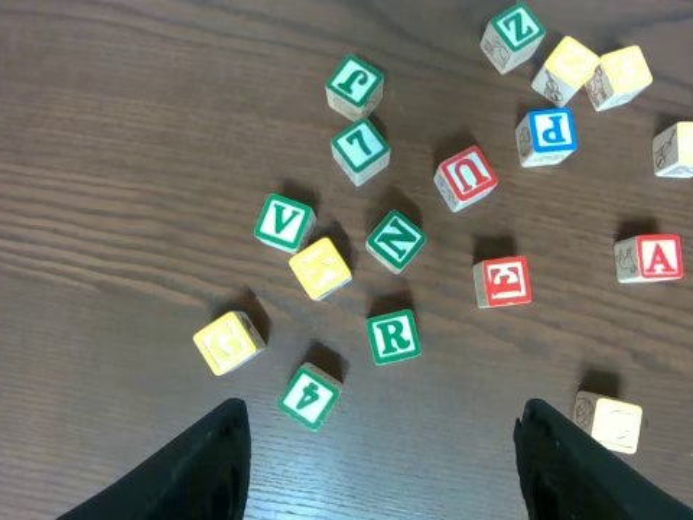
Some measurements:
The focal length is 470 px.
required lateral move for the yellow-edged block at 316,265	Left.
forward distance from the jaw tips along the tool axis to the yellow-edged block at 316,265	198 mm.
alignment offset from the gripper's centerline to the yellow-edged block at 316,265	Left 40 mm, then down 63 mm.
